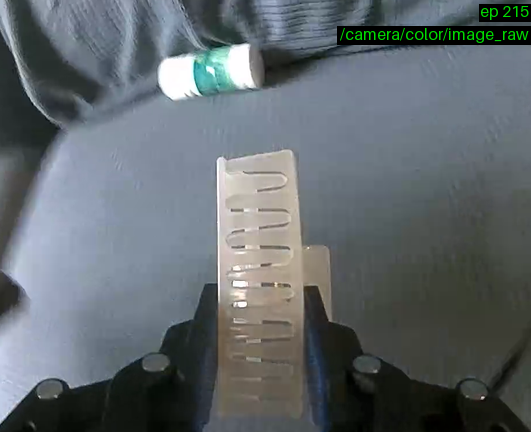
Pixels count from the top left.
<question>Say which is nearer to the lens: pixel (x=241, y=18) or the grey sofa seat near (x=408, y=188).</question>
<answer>the grey sofa seat near (x=408, y=188)</answer>
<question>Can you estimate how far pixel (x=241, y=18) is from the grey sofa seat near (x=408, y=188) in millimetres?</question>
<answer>about 183 millimetres</answer>
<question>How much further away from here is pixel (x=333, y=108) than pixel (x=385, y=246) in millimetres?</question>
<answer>about 65 millimetres</answer>
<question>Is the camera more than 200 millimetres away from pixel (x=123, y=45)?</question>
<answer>yep</answer>
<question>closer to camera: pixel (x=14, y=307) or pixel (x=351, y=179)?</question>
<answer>pixel (x=14, y=307)</answer>
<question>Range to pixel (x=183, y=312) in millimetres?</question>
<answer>about 185 millimetres</answer>
